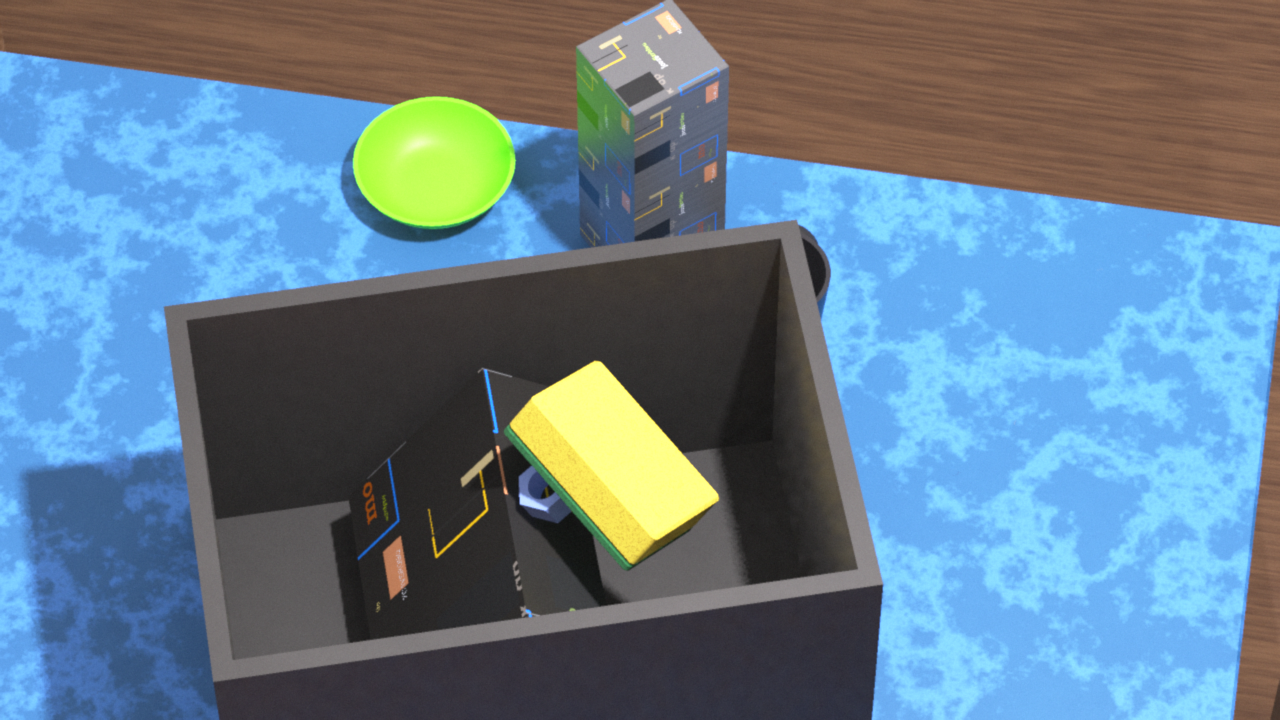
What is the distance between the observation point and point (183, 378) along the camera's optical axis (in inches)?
100.89

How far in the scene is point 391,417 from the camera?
8.874 feet

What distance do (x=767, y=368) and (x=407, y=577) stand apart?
26.4 cm

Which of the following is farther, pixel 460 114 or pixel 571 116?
pixel 571 116

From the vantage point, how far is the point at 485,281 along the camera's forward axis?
260.5 centimetres

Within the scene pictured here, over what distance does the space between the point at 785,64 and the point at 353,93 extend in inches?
14.80

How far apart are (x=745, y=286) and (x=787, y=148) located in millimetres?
1128

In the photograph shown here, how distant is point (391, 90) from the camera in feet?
12.50

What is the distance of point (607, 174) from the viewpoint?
9.163 feet

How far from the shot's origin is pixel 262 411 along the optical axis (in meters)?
2.68

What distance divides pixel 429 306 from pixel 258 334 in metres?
0.10

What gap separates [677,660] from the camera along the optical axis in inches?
98.91

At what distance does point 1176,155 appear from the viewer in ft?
12.36

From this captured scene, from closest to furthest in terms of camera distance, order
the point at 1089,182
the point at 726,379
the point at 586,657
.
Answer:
the point at 586,657 → the point at 726,379 → the point at 1089,182

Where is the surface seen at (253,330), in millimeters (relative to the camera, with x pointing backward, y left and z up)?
(-2606, 229, 17)

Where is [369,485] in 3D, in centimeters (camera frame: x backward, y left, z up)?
(-271.3, 16.7, -7.7)

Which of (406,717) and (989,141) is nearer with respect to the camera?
(406,717)
